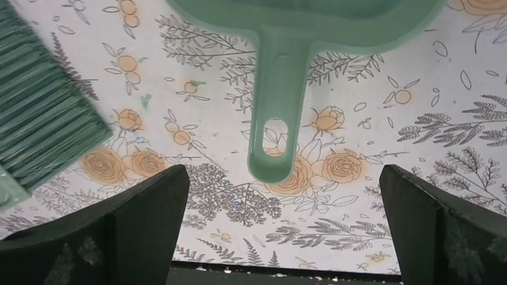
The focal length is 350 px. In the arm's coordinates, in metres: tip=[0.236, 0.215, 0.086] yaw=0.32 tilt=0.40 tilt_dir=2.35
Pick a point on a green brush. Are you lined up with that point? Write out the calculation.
Green brush: at (49, 124)
Where the gripper would land: (305, 101)
Error right in the picture ≈ -0.167 m
Error up in the picture ≈ -0.018 m
Picture right, in the arm's axes = (cos(yaw), sin(yaw)) = (cos(0.32), sin(0.32)) = (0.949, 0.315)
Picture up, in the arm's axes = (-sin(yaw), cos(yaw)) = (-0.315, 0.949)
Move = error right × picture right + error up × picture up = -0.167 × (0.949, 0.315) + (-0.018) × (-0.315, 0.949) = (-0.153, -0.070) m
New position = tip + move = (0.236, 0.215) + (-0.153, -0.070) = (0.083, 0.145) m
Length of the move = √((-0.153)² + (-0.070)²) = 0.168 m
Lined up (within 0.02 m)? 0.168 ≥ 0.02, so no
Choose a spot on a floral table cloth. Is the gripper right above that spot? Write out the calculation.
Floral table cloth: at (461, 107)
Where the gripper would land: (305, 101)
Error right in the picture ≈ 0.092 m
Error up in the picture ≈ 0.002 m
Picture right, in the arm's axes = (cos(yaw), sin(yaw)) = (cos(0.32), sin(0.32)) = (0.949, 0.315)
Picture up, in the arm's axes = (-sin(yaw), cos(yaw)) = (-0.315, 0.949)
Move = error right × picture right + error up × picture up = 0.092 × (0.949, 0.315) + 0.002 × (-0.315, 0.949) = (0.087, 0.031) m
New position = tip + move = (0.236, 0.215) + (0.087, 0.031) = (0.323, 0.246) m
Length of the move = √(0.087² + 0.031²) = 0.092 m
Lined up (within 0.02 m)? 0.092 ≥ 0.02, so no
